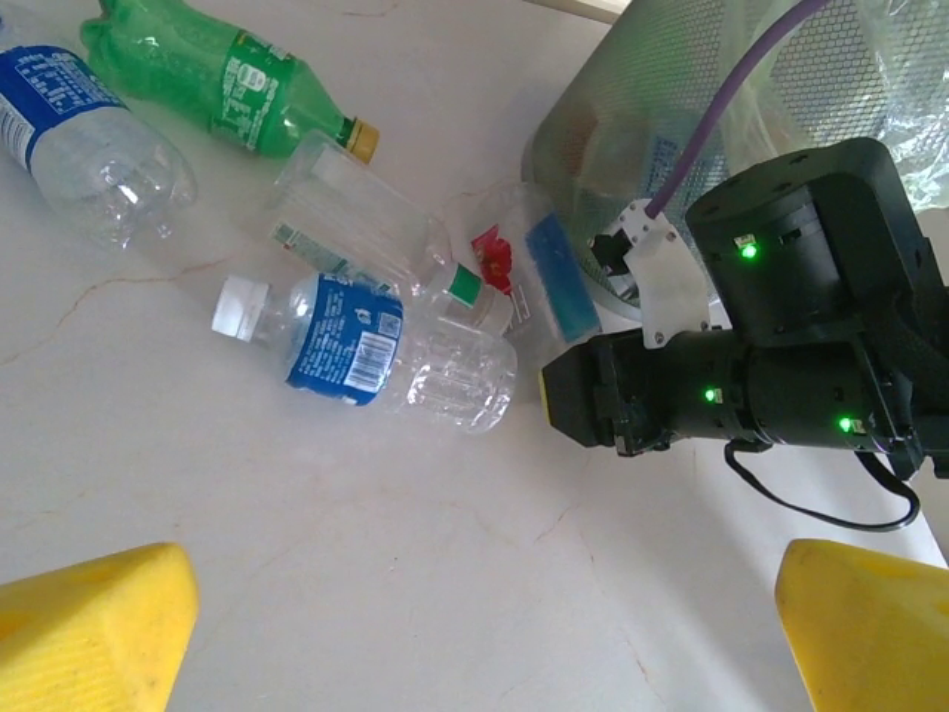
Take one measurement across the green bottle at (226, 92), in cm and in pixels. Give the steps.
Real size ≈ 5.7 cm
Edges: (209, 130), (252, 35)
Size in the image = sqrt((252 - 209)^2 + (130 - 35)^2) = 104 px
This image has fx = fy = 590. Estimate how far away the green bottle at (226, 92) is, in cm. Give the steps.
Distance from the camera = focal length * real size / size in the image = 590 * 5.7 / 104 = 32.3 cm
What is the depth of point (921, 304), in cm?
20.4
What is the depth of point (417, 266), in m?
0.34
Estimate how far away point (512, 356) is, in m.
0.36
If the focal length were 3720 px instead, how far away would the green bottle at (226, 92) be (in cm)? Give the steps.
Distance from the camera = focal length * real size / size in the image = 3720 * 5.7 / 104 = 203.9 cm
